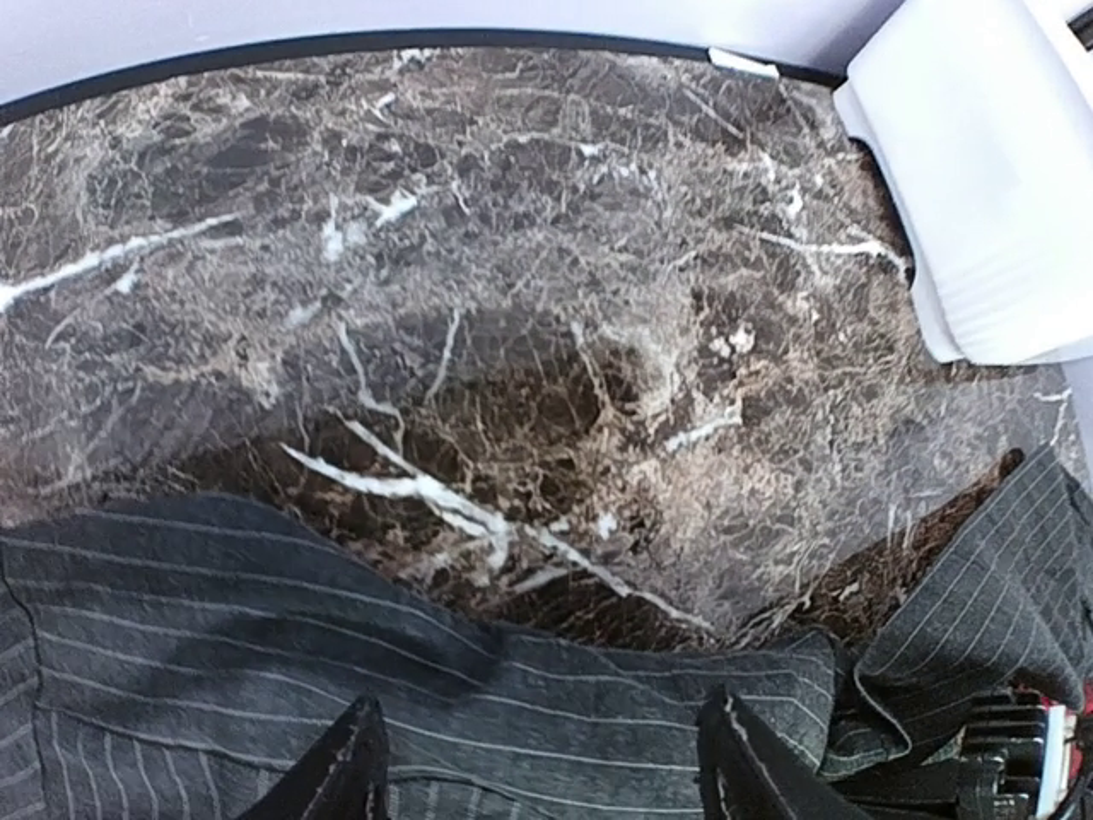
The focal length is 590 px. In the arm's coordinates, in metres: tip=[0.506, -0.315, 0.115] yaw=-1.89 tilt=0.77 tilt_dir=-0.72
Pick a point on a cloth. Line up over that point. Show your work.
Cloth: at (188, 639)
Spot straight below the gripper: (448, 660)
Gap right in the image ~ -0.077 m
Gap up in the image ~ 0.004 m
Image right, in the arm's axes = (cos(yaw), sin(yaw)) = (cos(-1.89), sin(-1.89)) = (-0.314, -0.949)
Image up, in the arm's axes = (-sin(yaw), cos(yaw)) = (0.949, -0.314)
Move = gap right * image right + gap up * image up = -0.077 * (-0.314, -0.949) + 0.004 * (0.949, -0.314) = (0.028, 0.072) m
Goal = tip + move = (0.506, -0.315) + (0.028, 0.072) = (0.534, -0.243) m
Distance to move = sqrt(0.028**2 + 0.072**2) = 0.077 m
Lined up already (within 0.02 m)? 0.077 >= 0.02, so no
